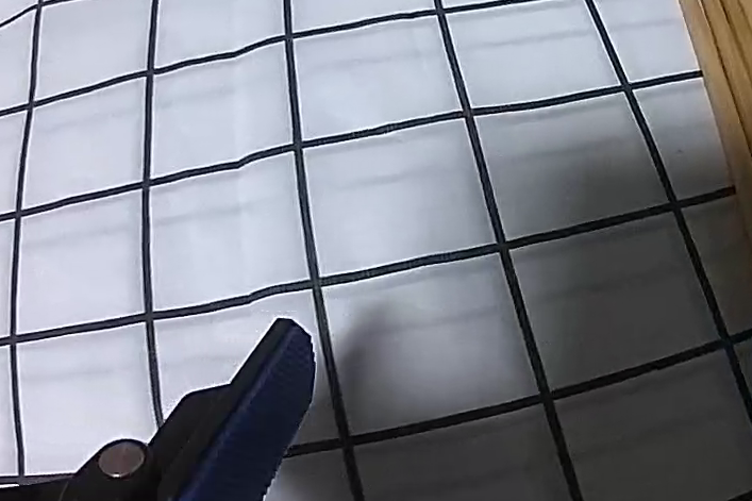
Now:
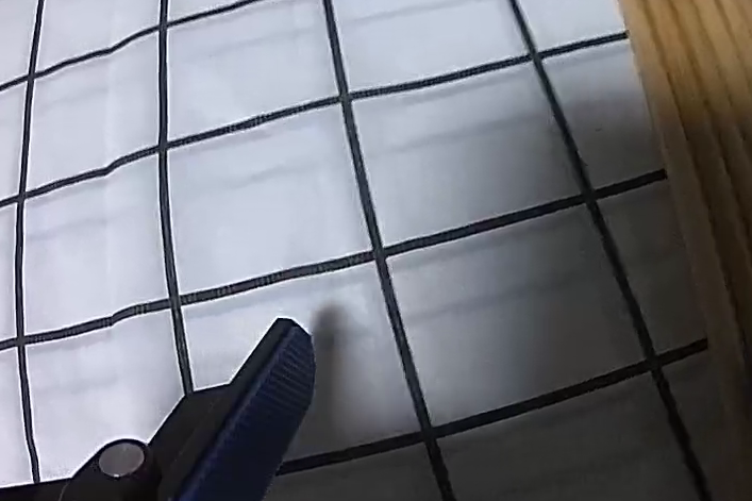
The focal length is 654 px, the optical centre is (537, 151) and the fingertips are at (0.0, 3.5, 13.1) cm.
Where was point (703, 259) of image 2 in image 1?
out of view
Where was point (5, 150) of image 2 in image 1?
[125, 139]
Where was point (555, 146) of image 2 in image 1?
[645, 163]
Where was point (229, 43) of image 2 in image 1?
[355, 57]
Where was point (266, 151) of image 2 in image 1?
[398, 155]
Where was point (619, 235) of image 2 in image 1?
[698, 237]
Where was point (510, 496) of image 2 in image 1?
[611, 448]
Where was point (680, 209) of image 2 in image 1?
[747, 218]
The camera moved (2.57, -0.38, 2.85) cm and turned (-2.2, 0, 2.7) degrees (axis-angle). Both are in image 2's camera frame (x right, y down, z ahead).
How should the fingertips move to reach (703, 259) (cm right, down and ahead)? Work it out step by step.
Same point in image 1: out of view, so can't triangulate
Depth ≈ 13.8 cm
Right of the camera = (x − centre x) × depth ÷ focal length = (703 − 537) × 13.8 ÷ 654 = 3.5 cm
Down from the camera = (y − centre y) × depth ÷ focal length = (259 − 151) × 13.8 ÷ 654 = 2.3 cm
From the fingertips = (right, down, depth) − fingertips = (3.5, 2.3, 13.8) − (0.0, 3.5, 13.1) = (3.5, -1.2, 0.7) cm
Between the fingers? maybe
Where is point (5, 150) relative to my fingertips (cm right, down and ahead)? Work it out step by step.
Same point in image 1: (125, 139)
Lens distortion: too large to triangulate
Depth ≈ 13.6 cm
Right of the camera ≈ -14.7 cm
Down from the camera ≈ 0.0 cm
From the fingertips = (right, down, depth) − fingertips = (-14.7, 0.0, 13.6) − (0.0, 3.5, 13.1) = (-14.7, -3.5, 0.5) cm
Between the fingers? no
